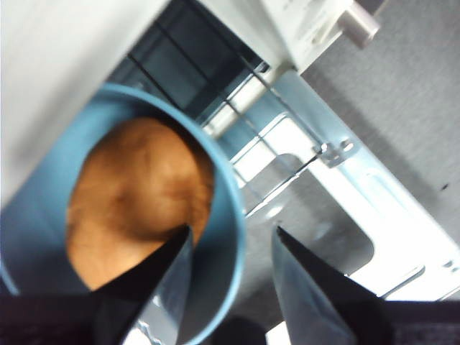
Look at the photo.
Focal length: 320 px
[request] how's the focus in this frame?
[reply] soft, a bit blurry
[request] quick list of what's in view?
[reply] blue container, orange-brown item, wire rack, white frame, dark gripper fingers, grey surface
[request] distance left right from fingers to the spot at (133, 198)? No need to be exact.
[reply] Should be 39 millimeters to the left.
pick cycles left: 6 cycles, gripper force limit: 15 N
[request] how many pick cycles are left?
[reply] There are 6 pick cycles left.
[request] Depth to the spot at (133, 198), please. No need to be exact.
[reply] 125 millimeters from the camera.
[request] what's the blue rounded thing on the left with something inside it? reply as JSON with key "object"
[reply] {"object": "bowl-like container"}
